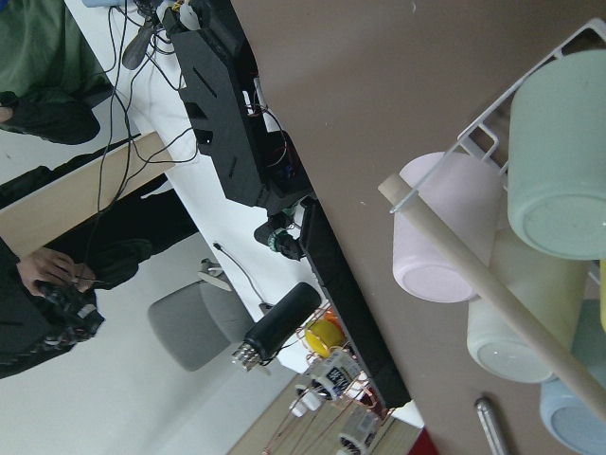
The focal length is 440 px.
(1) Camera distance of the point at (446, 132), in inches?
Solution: Approx. 15.7 inches
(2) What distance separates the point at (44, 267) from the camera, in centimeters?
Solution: Approx. 113.9 centimeters
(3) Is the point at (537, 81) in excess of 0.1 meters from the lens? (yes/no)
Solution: Yes
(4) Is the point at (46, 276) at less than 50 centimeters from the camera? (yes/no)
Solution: No
